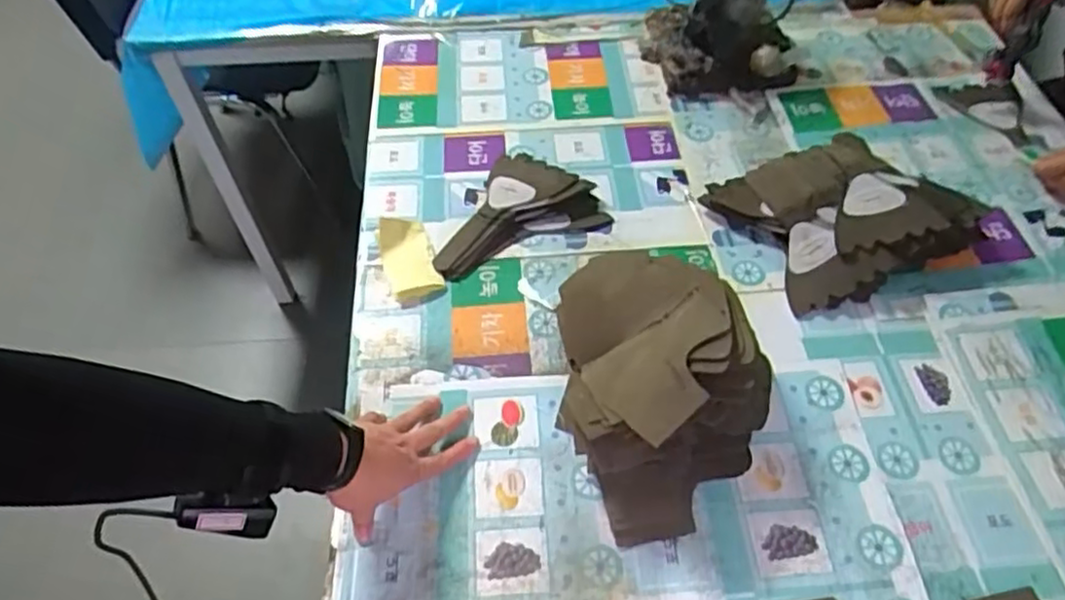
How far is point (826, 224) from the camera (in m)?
0.825
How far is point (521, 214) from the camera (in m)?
0.869
